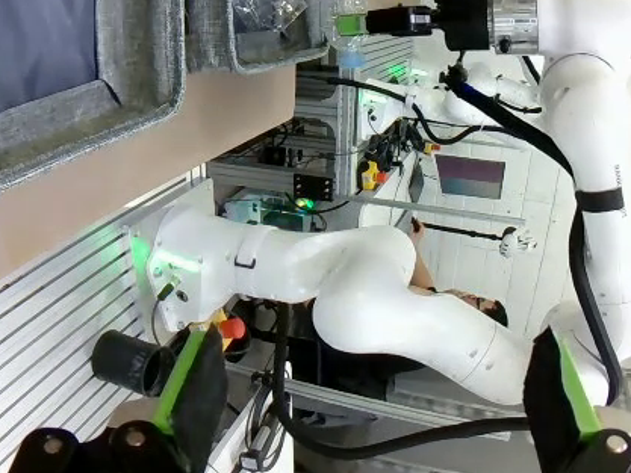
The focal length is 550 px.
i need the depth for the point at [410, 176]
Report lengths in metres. around 2.541 metres
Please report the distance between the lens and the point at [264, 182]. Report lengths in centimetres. around 203.4 centimetres
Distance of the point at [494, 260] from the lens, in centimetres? around 354.8 centimetres
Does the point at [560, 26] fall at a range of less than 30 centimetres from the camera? no
